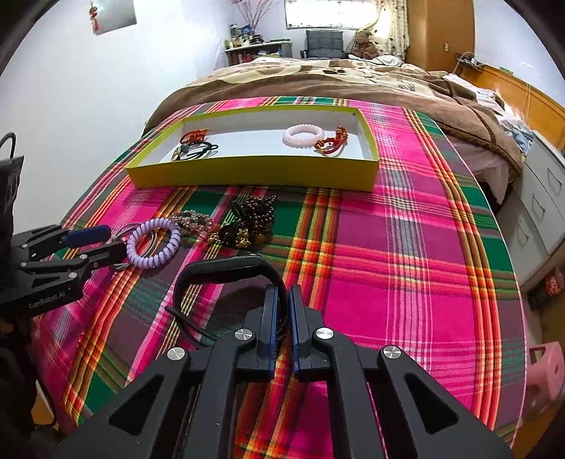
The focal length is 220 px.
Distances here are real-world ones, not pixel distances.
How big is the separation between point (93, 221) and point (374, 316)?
321mm

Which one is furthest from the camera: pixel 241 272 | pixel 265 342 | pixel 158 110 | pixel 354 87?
pixel 158 110

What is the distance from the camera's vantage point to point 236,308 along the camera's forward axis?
0.13 m

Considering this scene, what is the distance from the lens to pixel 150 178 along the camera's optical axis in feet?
0.70

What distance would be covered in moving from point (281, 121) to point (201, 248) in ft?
0.72

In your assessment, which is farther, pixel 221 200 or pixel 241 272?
pixel 221 200

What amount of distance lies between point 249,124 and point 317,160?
0.594 ft

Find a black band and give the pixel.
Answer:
(226, 270)

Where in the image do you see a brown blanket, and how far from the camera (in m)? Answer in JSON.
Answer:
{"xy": [317, 81], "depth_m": 0.708}

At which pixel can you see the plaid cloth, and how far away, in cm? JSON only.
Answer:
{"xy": [406, 264], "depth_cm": 13.5}

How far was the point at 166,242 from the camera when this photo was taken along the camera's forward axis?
0.17 metres

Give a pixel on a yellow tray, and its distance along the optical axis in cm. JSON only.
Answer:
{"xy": [254, 174], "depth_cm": 19.2}

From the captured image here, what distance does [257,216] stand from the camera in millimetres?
152

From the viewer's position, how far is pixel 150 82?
117.7cm

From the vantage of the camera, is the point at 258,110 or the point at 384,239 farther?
the point at 258,110

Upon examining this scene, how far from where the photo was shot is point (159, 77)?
1.23 meters

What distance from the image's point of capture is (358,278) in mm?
134

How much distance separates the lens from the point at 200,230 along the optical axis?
6.57 inches

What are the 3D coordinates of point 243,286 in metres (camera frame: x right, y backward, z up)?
(-0.024, -0.139, -0.032)

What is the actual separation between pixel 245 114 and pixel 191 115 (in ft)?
0.69

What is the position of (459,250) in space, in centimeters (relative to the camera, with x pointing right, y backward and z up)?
(14.8, -13.4, -1.1)

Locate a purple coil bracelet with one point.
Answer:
(153, 243)
